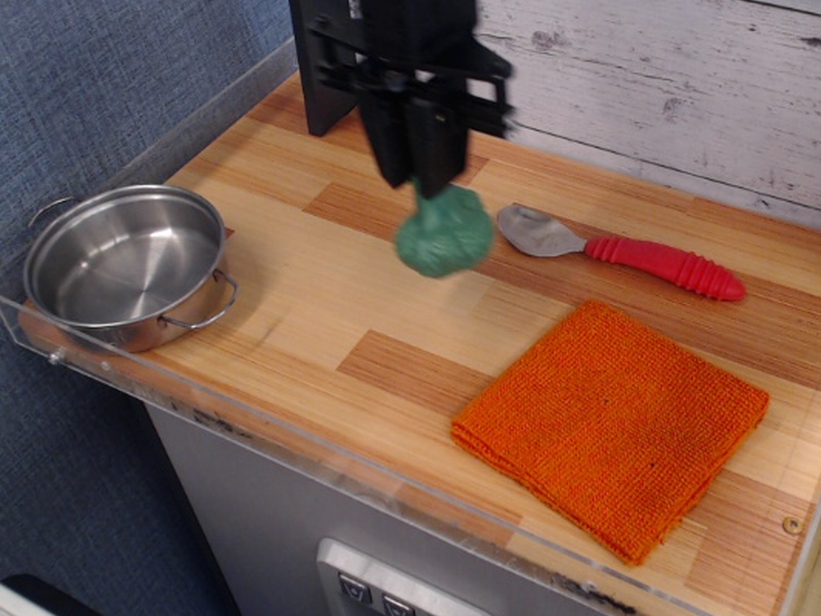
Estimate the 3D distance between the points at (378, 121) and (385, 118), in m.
0.004
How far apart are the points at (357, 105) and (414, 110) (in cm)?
3.3
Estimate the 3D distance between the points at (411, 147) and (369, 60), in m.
0.046
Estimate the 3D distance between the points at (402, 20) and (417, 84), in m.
0.038
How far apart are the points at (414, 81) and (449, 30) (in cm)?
2.8
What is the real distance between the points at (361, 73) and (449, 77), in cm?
4.2
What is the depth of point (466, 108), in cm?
38.6
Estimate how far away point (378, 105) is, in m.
0.404
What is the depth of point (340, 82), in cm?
42.0
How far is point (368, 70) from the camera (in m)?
0.405
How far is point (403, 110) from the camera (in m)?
0.420
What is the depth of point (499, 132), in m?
0.384
